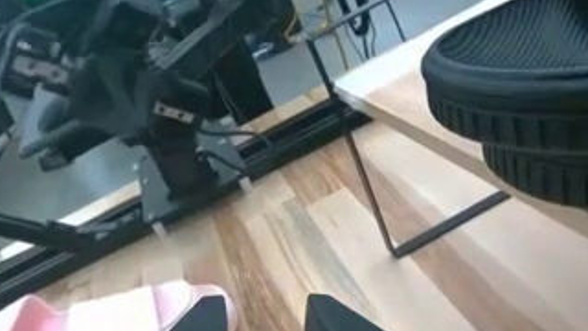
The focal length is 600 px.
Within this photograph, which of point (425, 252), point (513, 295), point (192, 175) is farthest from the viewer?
point (192, 175)

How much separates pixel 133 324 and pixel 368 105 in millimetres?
227

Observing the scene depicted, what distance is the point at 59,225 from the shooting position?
636 mm

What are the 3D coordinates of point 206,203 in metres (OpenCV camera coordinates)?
(-0.097, 0.041, 0.646)

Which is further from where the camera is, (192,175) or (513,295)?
(192,175)

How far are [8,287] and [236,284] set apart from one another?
309 millimetres

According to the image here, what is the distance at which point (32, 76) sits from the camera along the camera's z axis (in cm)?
46.7

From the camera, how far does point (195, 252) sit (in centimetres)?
58.0

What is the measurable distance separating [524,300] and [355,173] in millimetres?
242

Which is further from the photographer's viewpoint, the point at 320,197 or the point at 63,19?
the point at 320,197

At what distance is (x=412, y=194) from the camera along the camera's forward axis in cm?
52.6

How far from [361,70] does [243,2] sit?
0.387 meters

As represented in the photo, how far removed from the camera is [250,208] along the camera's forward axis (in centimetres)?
61.2

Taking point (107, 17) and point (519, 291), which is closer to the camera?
point (519, 291)

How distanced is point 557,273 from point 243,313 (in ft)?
0.729

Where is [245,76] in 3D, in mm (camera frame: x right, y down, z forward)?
(-86, -151, 1031)

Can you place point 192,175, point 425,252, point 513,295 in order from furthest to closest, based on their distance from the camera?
point 192,175 → point 425,252 → point 513,295

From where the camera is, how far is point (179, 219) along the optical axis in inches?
25.46

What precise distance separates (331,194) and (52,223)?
0.311 m

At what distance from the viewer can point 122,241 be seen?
0.648 metres

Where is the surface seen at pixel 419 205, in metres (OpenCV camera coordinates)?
(0.101, 0.033, 0.507)

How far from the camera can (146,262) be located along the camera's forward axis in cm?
60.0

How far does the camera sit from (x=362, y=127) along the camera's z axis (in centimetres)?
67.2
